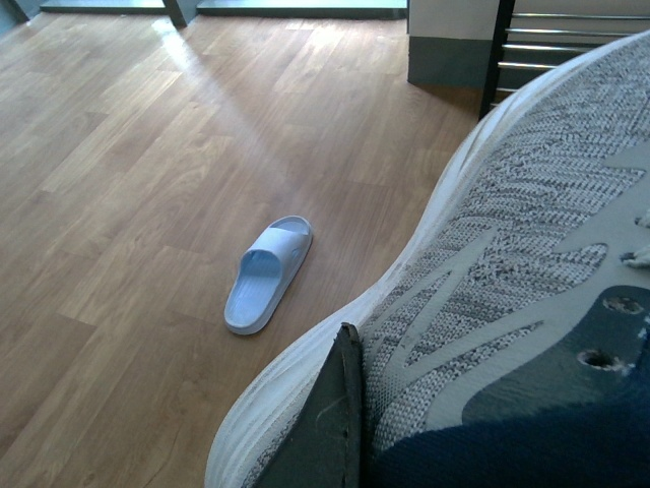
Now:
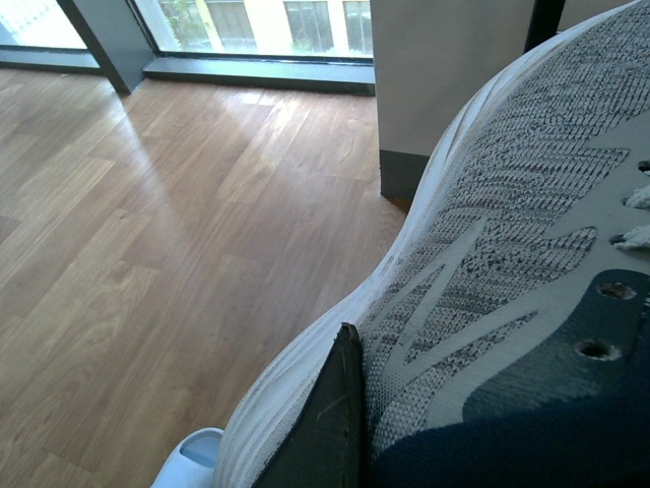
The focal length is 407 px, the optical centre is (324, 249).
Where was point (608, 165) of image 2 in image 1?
moved
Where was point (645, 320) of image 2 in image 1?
on the gripper
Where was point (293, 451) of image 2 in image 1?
on the gripper
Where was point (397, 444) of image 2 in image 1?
on the gripper
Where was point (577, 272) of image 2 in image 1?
moved
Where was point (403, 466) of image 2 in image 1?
on the gripper
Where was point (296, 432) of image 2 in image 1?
on the gripper
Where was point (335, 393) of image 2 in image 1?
on the gripper
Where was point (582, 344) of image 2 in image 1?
on the gripper
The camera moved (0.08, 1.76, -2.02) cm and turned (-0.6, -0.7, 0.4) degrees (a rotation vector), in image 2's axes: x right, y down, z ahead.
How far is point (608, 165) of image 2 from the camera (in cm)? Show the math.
Same point in image 1: it moved, so can't triangulate
Depth ≈ 9.1 cm
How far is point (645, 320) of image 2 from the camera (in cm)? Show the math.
Same point in image 1: it moves with the camera, so can't triangulate
Depth ≈ 6.1 cm
